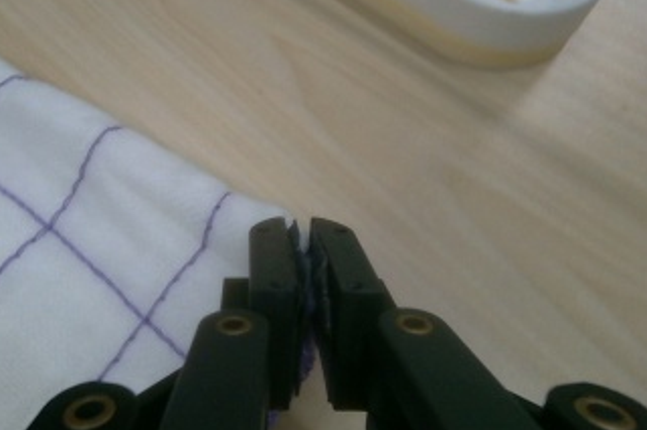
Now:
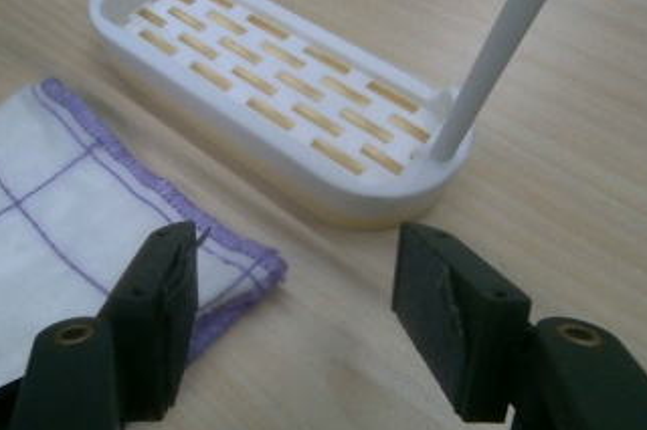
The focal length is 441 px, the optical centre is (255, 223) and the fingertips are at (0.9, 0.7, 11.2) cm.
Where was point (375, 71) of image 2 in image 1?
out of view
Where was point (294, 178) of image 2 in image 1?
out of view
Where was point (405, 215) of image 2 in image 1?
[543, 46]
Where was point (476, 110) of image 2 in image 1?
out of view
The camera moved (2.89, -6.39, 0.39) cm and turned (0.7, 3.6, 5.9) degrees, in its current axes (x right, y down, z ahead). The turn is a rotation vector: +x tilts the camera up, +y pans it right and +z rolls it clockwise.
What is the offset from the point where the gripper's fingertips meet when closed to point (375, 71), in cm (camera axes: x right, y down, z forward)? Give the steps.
Match in image 1: out of view, so can't triangulate
Depth by eye ≈ 17.3 cm
Right of the camera = (x - centre x) × depth / focal length = (375 - 255) × 17.3 / 441 = 4.7 cm
Down from the camera = (y - centre y) × depth / focal length = (71 - 223) × 17.3 / 441 = -6.0 cm
From the fingertips = (right, down, depth) - fingertips = (4.7, -6.0, 17.3) - (0.9, 0.7, 11.2) = (3.8, -6.7, 6.1) cm
Would the fingertips close on that exact spot? no
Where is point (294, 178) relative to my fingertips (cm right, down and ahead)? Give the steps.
Match in image 1: out of view, so can't triangulate
Depth by eye ≈ 15.3 cm
Right of the camera = (x - centre x) × depth / focal length = (294 - 255) × 15.3 / 441 = 1.4 cm
Down from the camera = (y - centre y) × depth / focal length = (178 - 223) × 15.3 / 441 = -1.6 cm
From the fingertips = (right, down, depth) - fingertips = (1.4, -1.6, 15.3) - (0.9, 0.7, 11.2) = (0.5, -2.3, 4.1) cm
Would the fingertips close on that exact spot? no
